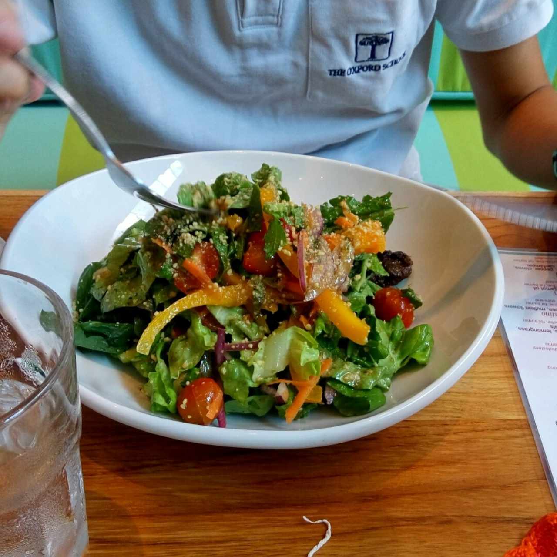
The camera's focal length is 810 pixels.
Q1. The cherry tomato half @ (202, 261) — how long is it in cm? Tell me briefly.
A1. About 3.1 cm, I think.

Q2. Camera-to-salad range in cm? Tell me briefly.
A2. About 46.0 cm from the camera.

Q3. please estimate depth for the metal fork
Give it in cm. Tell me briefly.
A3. Somewhere near 42.8 cm.

